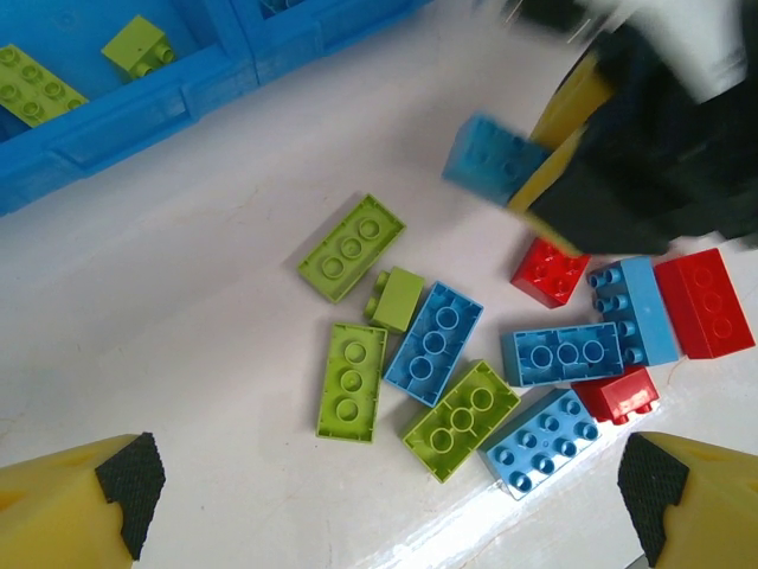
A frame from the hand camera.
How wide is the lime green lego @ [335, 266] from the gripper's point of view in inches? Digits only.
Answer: 1.2
